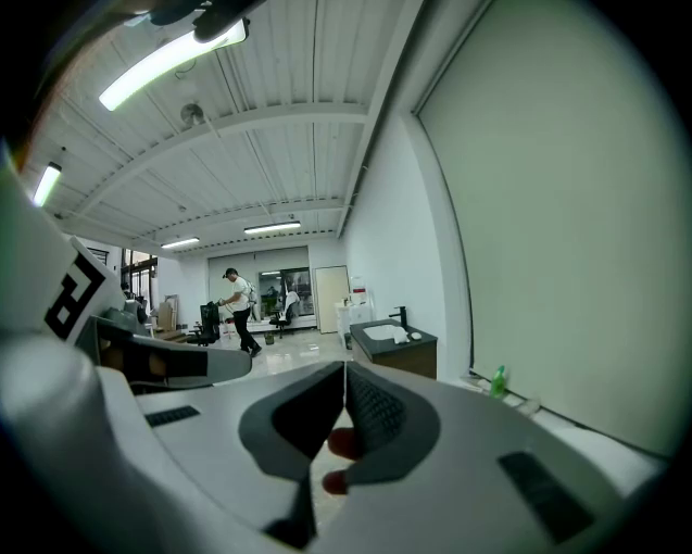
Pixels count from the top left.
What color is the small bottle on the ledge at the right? Green
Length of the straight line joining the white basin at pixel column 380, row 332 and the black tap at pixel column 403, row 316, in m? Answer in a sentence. The black tap at pixel column 403, row 316 lies at a distance from the white basin at pixel column 380, row 332 of about 0.28 m.
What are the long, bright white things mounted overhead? Ceiling lights
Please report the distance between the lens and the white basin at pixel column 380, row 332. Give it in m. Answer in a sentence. The scene depth at the white basin at pixel column 380, row 332 is 1.44 m.
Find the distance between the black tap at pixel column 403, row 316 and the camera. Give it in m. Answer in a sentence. Measured from the camera, the black tap at pixel column 403, row 316 is 1.30 m away.
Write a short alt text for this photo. A fisheye view past a gripper into a bright white room where a person walks in the background.
